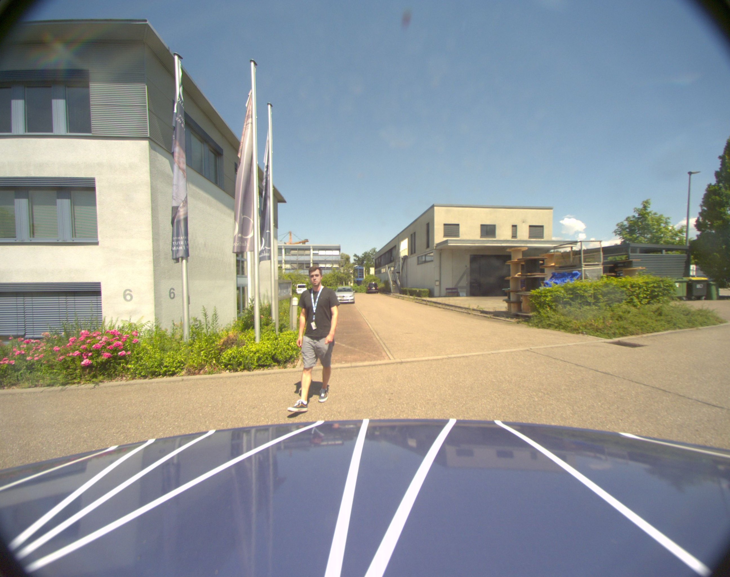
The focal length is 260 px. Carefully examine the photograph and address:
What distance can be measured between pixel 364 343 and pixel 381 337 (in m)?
0.95

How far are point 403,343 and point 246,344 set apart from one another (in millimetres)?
4051

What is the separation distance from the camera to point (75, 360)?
14.8 feet

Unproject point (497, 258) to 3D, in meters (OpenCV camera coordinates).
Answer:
(13.35, -3.36, 26.14)

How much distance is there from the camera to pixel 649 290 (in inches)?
341

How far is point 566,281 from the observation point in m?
9.92

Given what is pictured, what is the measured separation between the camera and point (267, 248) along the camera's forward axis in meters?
6.97

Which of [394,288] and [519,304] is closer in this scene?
[519,304]

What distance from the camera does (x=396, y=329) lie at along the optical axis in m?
9.26

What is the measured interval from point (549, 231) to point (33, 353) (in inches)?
1331

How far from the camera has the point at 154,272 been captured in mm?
8189

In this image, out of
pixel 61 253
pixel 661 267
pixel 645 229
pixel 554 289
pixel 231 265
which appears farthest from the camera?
pixel 645 229

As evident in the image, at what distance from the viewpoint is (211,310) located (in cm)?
1139

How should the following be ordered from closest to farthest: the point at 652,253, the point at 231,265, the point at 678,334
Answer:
the point at 678,334 < the point at 231,265 < the point at 652,253

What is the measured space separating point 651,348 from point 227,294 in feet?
50.2

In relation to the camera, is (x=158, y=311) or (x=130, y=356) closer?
(x=130, y=356)

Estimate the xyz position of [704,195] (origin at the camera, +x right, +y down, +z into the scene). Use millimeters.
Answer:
(20269, -5727, 15388)

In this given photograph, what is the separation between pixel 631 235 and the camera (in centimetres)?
2221

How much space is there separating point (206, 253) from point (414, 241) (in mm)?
25501

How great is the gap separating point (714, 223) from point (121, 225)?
28399mm

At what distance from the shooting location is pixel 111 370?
4772 millimetres

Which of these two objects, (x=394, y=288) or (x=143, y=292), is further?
(x=394, y=288)

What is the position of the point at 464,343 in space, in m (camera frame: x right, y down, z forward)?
(2.65, 1.41, 6.96)
